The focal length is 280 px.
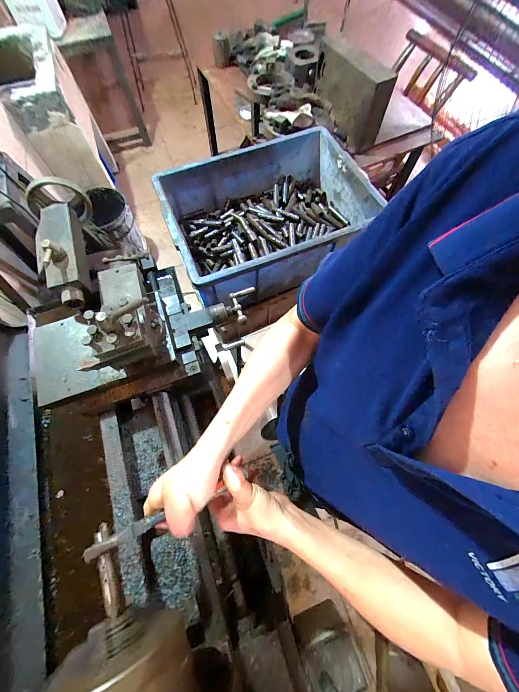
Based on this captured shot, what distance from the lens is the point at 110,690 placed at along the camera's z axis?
22.6 centimetres

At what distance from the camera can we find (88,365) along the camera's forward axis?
391mm

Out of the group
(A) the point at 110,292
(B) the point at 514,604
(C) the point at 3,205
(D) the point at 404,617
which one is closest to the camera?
(B) the point at 514,604

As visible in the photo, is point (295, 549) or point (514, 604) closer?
point (514, 604)

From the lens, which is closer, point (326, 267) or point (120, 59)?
point (326, 267)

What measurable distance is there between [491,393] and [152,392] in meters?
0.466

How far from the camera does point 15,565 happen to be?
1.727ft

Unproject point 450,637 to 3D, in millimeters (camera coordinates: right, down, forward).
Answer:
(183, 279, 266)

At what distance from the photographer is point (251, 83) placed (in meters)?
0.896

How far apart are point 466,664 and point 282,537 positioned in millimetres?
189

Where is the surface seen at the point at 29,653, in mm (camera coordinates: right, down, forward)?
(-401, 535, 483)

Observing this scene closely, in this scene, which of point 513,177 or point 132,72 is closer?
point 513,177

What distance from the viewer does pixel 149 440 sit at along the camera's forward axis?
510 millimetres

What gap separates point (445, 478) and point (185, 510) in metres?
0.247

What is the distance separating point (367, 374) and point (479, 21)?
0.963 metres

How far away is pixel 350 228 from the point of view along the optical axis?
613 millimetres

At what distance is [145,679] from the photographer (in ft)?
0.785

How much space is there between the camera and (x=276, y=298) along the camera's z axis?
775mm

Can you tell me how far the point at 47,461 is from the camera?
25.40 inches

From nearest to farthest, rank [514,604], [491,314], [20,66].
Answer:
[491,314] → [514,604] → [20,66]

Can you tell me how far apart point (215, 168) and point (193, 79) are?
71.97 inches

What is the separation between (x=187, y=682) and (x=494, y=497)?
324mm

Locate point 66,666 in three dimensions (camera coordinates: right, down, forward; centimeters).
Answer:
(-17.4, 29.0, 25.1)
